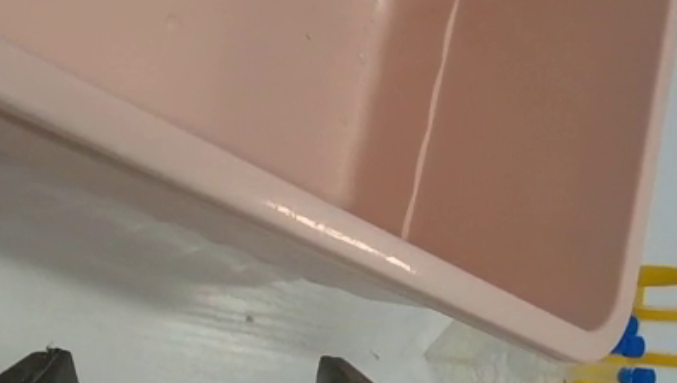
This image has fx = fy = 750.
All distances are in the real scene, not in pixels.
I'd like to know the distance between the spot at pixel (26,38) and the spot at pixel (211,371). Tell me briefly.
About 162 millimeters, straight-line.

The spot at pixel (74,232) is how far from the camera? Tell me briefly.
Roughly 290 millimeters from the viewpoint.

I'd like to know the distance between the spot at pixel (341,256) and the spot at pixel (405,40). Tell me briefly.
It comes to 238 millimeters.

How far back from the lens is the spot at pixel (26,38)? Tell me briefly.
About 280 millimeters.

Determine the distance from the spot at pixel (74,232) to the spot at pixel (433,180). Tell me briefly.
170 millimeters or so.

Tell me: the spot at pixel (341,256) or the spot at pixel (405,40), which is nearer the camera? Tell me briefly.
The closer one is the spot at pixel (341,256).

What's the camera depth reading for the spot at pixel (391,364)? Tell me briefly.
Roughly 418 millimeters from the viewpoint.

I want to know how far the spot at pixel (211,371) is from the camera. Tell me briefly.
Close to 332 millimeters.

